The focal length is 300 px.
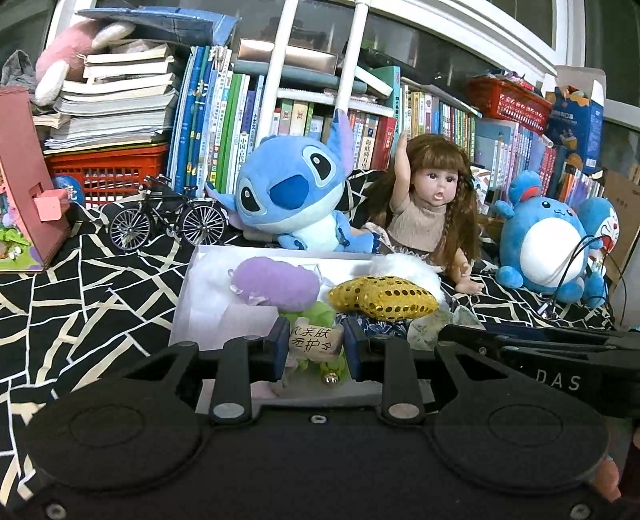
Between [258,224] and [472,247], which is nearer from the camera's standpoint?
[258,224]

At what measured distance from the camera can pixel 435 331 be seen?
0.853 ft

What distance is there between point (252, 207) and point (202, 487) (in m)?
0.344

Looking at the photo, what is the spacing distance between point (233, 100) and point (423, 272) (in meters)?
0.365

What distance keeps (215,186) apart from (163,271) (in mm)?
169

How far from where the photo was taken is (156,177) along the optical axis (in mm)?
376

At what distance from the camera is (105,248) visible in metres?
0.348

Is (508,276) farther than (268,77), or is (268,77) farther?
(508,276)

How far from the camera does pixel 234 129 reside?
0.422 m

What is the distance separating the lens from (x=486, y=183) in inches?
21.40

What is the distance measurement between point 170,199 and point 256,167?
143 mm

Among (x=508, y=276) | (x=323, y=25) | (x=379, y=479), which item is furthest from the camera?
(x=323, y=25)

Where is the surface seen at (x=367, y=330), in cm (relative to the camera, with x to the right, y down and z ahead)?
(4.6, 7.2, 26.5)

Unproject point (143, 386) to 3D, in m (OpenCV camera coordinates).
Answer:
(-0.045, 0.034, 0.061)

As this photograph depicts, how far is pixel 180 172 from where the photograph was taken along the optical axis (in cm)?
40.8

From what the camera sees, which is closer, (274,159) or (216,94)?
(274,159)

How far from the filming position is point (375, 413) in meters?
0.060

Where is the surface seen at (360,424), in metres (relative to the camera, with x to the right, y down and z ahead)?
(0.009, 0.037, 0.056)

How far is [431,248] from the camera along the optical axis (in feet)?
1.484

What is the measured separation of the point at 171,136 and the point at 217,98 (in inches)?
3.64

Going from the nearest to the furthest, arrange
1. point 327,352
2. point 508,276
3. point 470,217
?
point 327,352
point 470,217
point 508,276

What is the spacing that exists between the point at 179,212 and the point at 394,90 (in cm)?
41.2

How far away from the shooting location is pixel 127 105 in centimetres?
31.6
